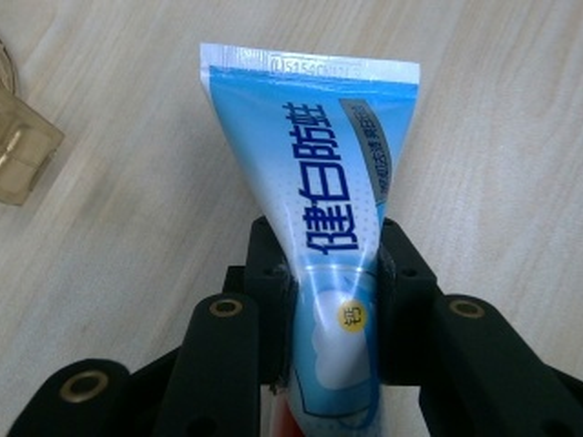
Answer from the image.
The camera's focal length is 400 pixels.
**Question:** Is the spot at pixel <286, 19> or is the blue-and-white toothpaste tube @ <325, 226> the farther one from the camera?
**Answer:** The spot at pixel <286, 19>

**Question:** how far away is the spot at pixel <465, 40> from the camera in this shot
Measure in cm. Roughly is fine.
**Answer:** Approx. 14 centimetres

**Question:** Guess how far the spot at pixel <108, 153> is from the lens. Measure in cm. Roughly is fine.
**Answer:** Approx. 12 centimetres

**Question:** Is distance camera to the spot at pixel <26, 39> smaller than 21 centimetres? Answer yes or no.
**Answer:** Yes

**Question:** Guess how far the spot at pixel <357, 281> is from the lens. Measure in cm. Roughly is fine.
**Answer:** Approx. 8 centimetres

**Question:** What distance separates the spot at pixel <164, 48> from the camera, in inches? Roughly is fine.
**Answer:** Approx. 5 inches

